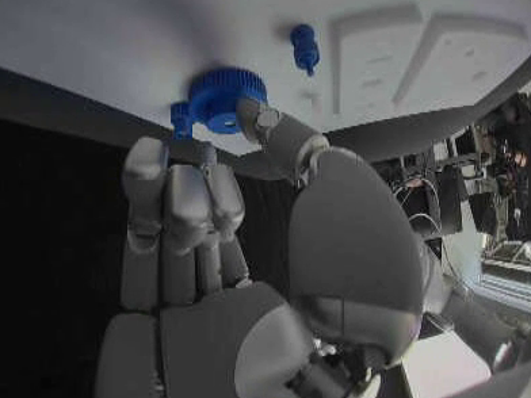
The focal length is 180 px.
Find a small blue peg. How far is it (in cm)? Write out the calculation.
Pixel: (304, 48)
Edge pixels: (300, 25), (310, 76)
Apparent size = √((310 − 300)² + (76 − 25)²) = 52 px
Physical size ≈ 2.4 cm
Distance from the camera = focal length × physical size ÷ apparent size = 180 × 2.4 ÷ 52 = 8.3 cm
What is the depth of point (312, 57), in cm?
8.4
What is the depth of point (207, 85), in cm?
10.9
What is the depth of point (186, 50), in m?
0.089
